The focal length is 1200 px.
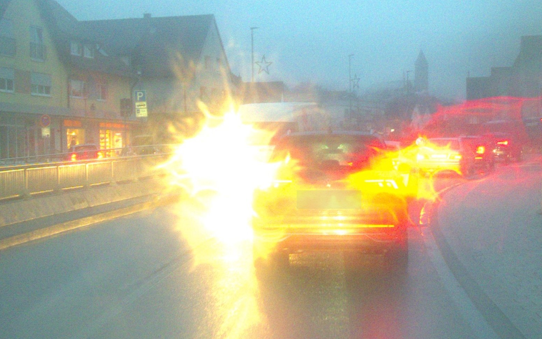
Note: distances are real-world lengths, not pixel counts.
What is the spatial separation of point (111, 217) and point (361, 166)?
12017mm

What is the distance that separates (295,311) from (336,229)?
99 centimetres

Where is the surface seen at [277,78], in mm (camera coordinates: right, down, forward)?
(71, -987, 13089)

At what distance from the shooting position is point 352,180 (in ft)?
42.9

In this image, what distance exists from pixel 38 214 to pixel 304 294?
35.0 ft

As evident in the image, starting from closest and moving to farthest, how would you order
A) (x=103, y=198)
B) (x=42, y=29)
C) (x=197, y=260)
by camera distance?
(x=197, y=260)
(x=103, y=198)
(x=42, y=29)

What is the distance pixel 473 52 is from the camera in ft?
74.8

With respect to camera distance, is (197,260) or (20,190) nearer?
(197,260)

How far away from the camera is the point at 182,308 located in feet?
37.0

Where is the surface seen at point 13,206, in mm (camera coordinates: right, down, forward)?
(-4557, 652, 21367)

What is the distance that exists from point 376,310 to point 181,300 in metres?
2.29

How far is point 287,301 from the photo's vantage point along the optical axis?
510 inches

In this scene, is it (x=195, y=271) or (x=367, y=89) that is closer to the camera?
(x=367, y=89)

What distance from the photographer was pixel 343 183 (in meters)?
13.1

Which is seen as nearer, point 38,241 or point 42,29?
point 38,241

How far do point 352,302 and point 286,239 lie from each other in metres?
0.99

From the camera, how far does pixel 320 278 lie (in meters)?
13.1

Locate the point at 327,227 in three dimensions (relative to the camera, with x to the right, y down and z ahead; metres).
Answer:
(0.61, 0.62, 13.00)

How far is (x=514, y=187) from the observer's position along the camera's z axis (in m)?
22.9

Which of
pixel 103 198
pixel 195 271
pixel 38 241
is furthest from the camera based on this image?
pixel 103 198

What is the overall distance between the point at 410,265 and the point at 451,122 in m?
45.9

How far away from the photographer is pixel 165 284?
1319cm

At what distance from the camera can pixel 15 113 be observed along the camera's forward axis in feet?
221
